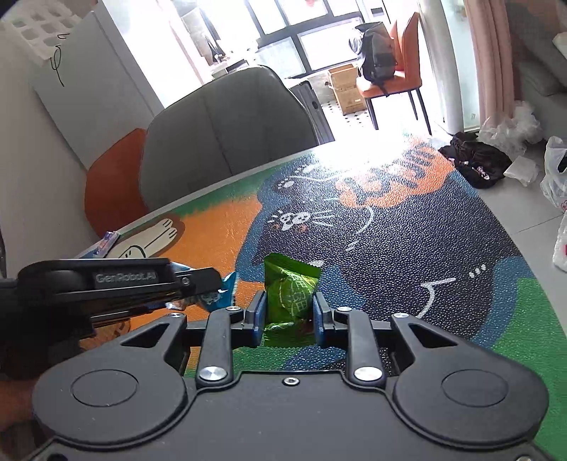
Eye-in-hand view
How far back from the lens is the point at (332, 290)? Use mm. about 217 mm
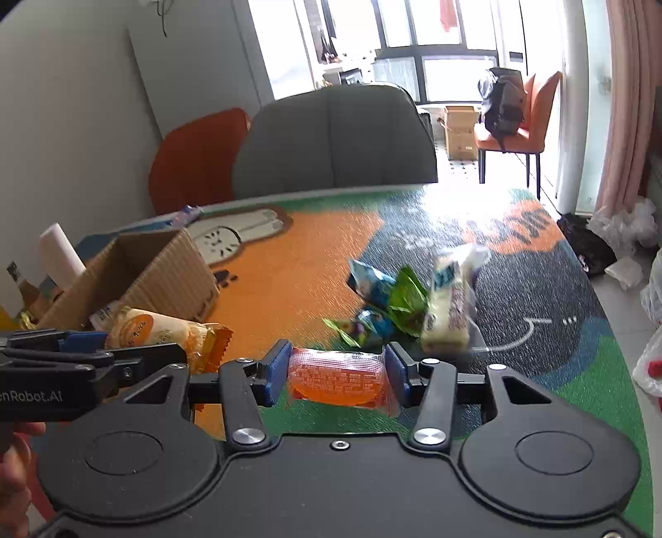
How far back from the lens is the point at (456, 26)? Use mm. about 1638 mm
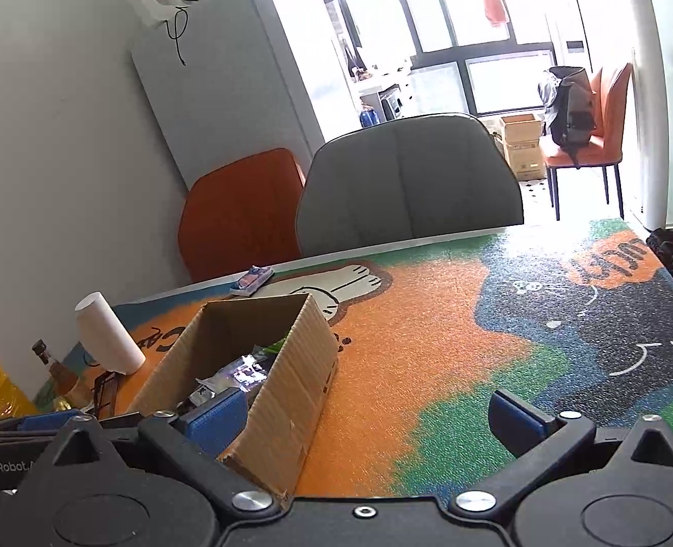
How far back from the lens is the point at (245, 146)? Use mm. about 1078 mm
